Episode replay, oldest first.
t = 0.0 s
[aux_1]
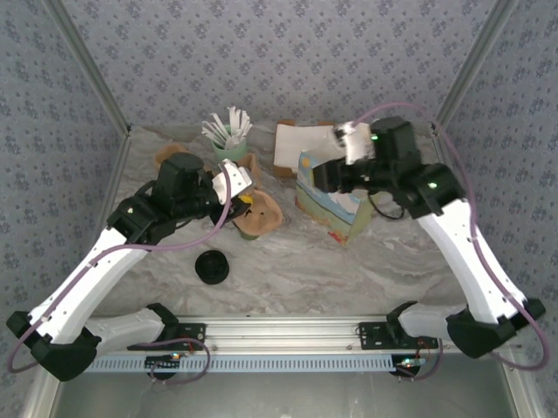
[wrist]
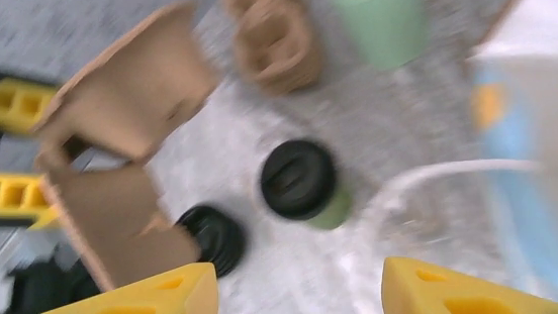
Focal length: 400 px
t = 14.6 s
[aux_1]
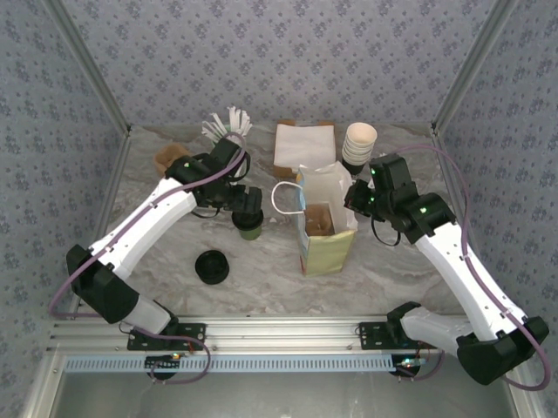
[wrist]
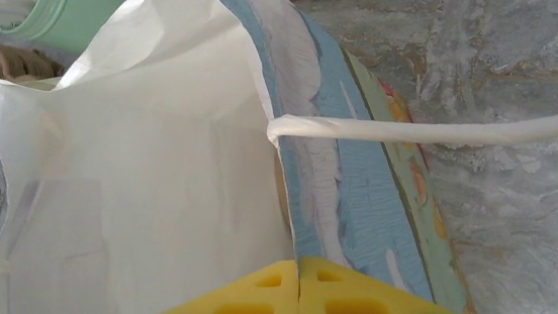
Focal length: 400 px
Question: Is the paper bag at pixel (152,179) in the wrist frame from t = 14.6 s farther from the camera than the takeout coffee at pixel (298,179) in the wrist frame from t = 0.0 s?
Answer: no

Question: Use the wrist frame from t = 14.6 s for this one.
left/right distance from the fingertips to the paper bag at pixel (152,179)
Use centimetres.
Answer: left: 7.7

